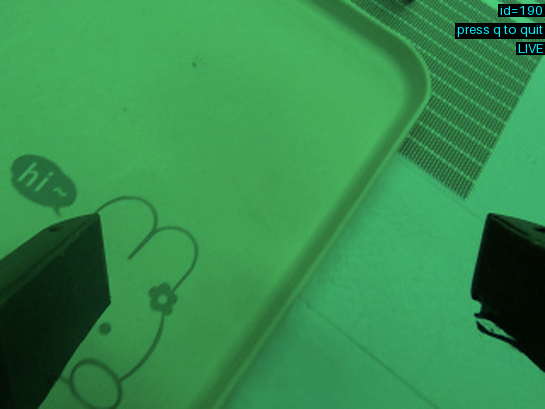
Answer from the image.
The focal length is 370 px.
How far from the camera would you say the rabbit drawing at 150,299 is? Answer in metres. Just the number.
0.146
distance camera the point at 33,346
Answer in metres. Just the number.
0.061
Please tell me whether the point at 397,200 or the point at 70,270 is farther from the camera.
point at 397,200
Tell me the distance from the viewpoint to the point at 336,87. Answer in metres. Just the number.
0.204
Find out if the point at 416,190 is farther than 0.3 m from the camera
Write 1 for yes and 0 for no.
0
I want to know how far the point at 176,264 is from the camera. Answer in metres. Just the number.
0.153
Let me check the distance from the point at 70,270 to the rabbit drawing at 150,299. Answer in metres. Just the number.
0.079
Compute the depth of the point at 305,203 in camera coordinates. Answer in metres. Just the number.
0.175
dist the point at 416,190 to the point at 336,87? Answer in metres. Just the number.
0.069
